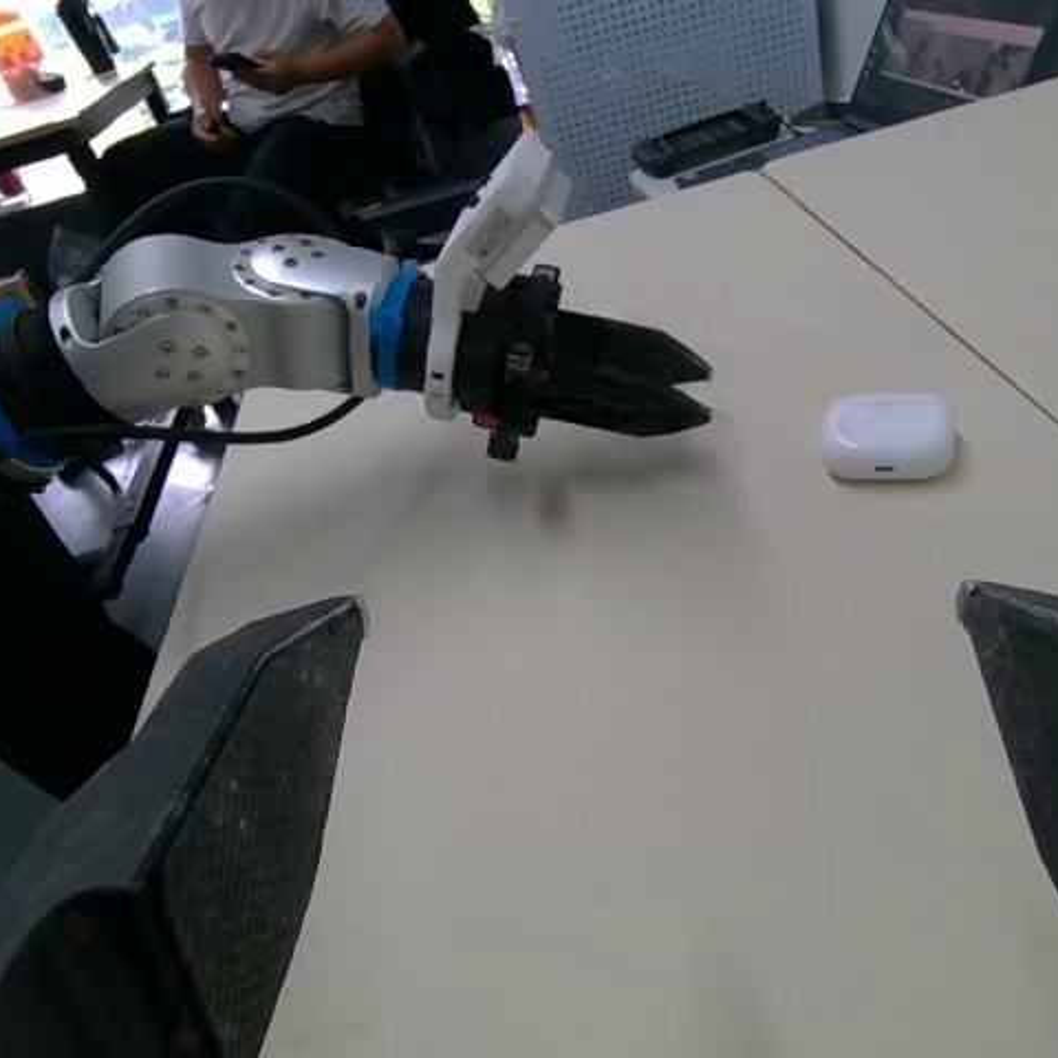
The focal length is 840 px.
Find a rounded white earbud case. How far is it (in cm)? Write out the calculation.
Position in the image: (880, 435)
Endpoints: (825, 437), (955, 437)
Apparent size = 955 - 825 = 130 px
True size ≈ 5.2 cm
Depth = focal length * true size / apparent size = 840 * 5.2 / 130 = 33.6 cm
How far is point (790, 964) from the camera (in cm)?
21.8
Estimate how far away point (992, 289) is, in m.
0.45
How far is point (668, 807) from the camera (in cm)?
26.2
